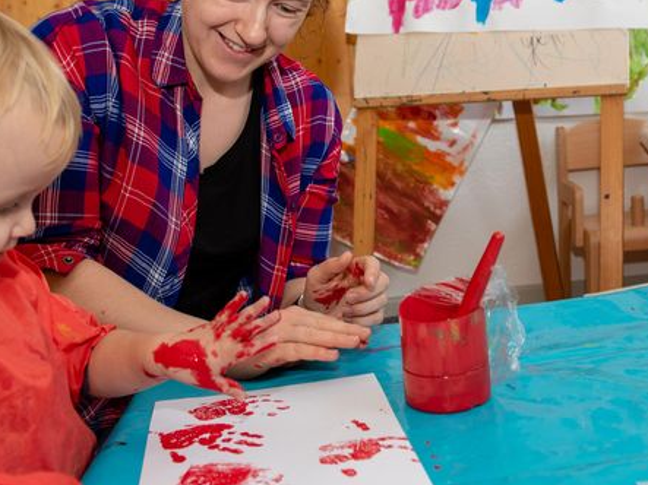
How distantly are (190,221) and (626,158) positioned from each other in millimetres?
1910

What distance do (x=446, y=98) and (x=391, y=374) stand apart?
1.07 m

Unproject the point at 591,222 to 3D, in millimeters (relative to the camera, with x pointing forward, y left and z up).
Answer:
(2744, -850, 63)

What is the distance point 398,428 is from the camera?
968 millimetres

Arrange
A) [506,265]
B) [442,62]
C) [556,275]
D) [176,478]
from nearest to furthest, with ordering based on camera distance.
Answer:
[176,478], [442,62], [556,275], [506,265]

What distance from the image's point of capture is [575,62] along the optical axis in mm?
2014

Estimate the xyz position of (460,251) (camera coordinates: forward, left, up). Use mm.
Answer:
(3023, -474, -33)

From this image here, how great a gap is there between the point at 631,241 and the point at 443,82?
0.92 metres

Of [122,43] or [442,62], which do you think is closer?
[122,43]

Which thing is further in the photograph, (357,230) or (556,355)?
(357,230)

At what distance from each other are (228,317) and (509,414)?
13.2 inches

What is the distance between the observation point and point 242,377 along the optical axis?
45.7 inches

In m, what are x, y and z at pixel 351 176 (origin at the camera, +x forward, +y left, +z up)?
(2.90, -0.09, 0.22)

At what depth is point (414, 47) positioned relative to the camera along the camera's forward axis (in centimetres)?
211

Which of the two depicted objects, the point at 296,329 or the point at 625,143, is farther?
the point at 625,143

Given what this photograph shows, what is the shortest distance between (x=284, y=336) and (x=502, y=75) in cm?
124

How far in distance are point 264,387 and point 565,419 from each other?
380 mm

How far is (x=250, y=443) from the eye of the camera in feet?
3.14

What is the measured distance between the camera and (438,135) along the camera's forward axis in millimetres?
2916

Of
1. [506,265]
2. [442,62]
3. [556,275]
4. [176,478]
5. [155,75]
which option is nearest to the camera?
[176,478]

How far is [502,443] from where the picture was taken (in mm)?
919

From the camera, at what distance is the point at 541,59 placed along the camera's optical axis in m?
2.03

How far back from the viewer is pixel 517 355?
1134 mm
